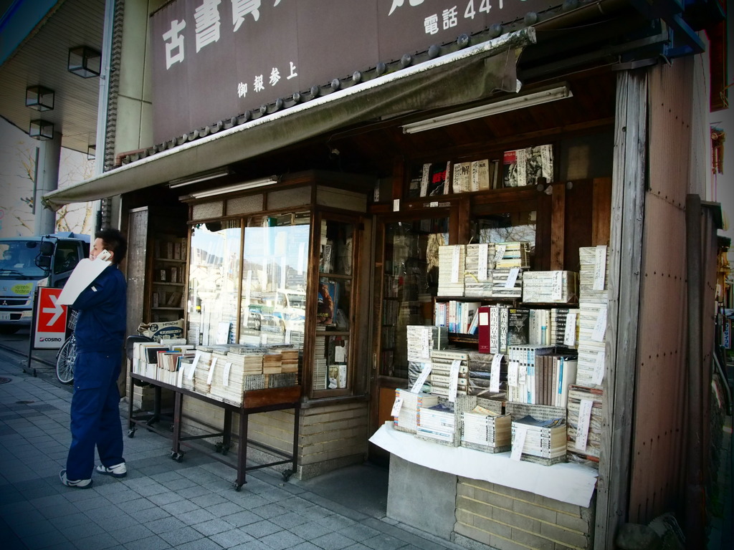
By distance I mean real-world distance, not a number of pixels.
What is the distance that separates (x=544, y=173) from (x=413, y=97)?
188 cm

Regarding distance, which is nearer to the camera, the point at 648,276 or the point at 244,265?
the point at 648,276

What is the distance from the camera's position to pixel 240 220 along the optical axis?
7.18m

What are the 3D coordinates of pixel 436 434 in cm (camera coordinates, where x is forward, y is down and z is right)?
(448, 134, 58)

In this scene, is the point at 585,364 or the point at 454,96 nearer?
the point at 454,96

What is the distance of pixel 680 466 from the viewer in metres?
4.53

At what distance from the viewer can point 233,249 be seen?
7297 mm

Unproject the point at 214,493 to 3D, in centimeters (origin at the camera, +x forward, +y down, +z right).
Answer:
(533, 218, -152)

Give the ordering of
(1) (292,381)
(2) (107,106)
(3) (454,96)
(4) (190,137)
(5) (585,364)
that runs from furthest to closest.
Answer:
(2) (107,106) → (4) (190,137) → (1) (292,381) → (5) (585,364) → (3) (454,96)

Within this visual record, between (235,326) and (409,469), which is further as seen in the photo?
(235,326)

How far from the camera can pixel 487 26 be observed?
3871 millimetres

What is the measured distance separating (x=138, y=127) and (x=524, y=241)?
7559 mm

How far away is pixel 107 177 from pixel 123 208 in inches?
89.2

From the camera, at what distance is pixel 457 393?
15.5ft

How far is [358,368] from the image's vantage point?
6.39 m

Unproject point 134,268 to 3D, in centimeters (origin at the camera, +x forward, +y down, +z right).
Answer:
(875, -11, -382)

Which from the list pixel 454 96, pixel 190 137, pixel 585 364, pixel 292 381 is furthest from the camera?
pixel 190 137

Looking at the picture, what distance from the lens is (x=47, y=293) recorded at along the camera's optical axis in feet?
35.0

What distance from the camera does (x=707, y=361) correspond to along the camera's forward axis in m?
5.07

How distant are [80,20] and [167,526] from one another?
363 inches

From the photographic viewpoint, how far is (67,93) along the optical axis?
41.4 feet

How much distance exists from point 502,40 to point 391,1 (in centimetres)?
194

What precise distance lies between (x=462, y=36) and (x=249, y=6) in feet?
11.3
